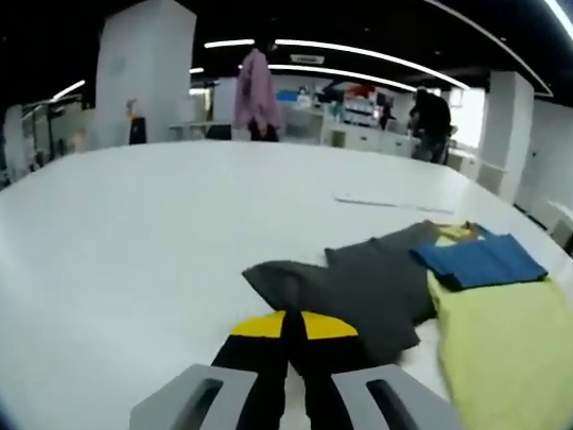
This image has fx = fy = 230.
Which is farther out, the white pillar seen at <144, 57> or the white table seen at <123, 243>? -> the white pillar
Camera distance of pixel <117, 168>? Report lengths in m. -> 0.565 meters
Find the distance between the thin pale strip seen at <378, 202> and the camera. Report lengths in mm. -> 416 millimeters
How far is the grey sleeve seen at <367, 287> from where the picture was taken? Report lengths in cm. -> 19.8 centimeters
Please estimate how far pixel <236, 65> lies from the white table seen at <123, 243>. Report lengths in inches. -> 227.5 inches
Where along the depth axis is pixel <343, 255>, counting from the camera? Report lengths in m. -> 0.257 meters
